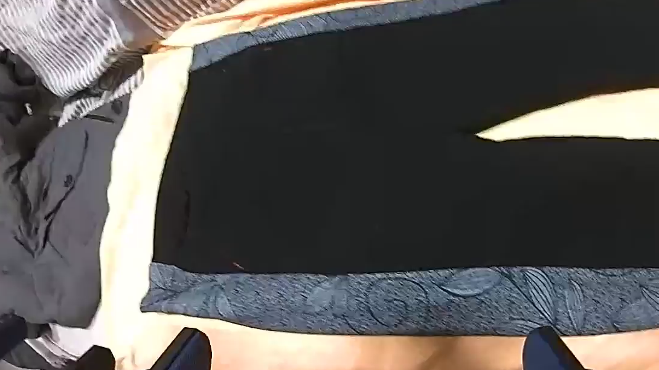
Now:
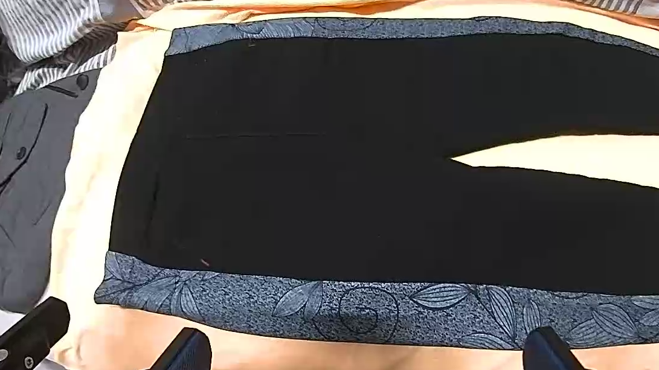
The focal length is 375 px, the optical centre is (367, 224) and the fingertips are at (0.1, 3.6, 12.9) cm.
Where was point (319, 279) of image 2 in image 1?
[344, 273]
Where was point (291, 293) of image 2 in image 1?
[318, 289]
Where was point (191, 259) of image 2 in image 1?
[225, 263]
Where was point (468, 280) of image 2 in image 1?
[500, 263]
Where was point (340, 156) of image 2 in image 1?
[359, 146]
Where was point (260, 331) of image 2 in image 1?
[293, 328]
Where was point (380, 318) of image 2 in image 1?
[410, 309]
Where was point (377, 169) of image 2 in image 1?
[397, 155]
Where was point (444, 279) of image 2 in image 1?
[474, 264]
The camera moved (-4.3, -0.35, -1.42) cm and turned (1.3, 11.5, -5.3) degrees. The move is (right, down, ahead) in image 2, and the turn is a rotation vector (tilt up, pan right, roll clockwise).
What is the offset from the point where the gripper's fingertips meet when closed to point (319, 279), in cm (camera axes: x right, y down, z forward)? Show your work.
Same point in image 1: (344, 273)
Lens distortion: small
With the camera's turn undone = (344, 273) rotated by (-1.3, -11.5, 5.3) degrees = (261, 278)
Parallax in x = 261 - 319 = -58 px
Pixels from centre = 261 - 367 = -106 px
Depth = (focal length * move right - pixels from centre * move ahead) / parallax = (375 * (-4.3) - (-106) * (-1.42)) / (-58) = (-1612.5 - 150.52) / (-58) = -1763.02 / (-58) = 30.4 cm
Right of the camera: about -3.9 cm
Down from the camera: about 4.6 cm
Offset = (right, down, depth) - fingertips = (-3.9, 4.6, 30.4) - (0.1, 3.6, 12.9) = (-4.0, 1.0, 17.5) cm
Between the fingers? no
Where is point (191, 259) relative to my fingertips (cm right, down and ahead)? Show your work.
Same point in image 1: (225, 263)
Lens distortion: too large to triangulate
Depth by eye: about 32.9 cm
Right of the camera: about -16.8 cm
Down from the camera: about 3.4 cm
Offset = (right, down, depth) - fingertips = (-16.8, 3.4, 32.9) - (0.1, 3.6, 12.9) = (-16.9, -0.2, 20.0) cm
Between the fingers? no
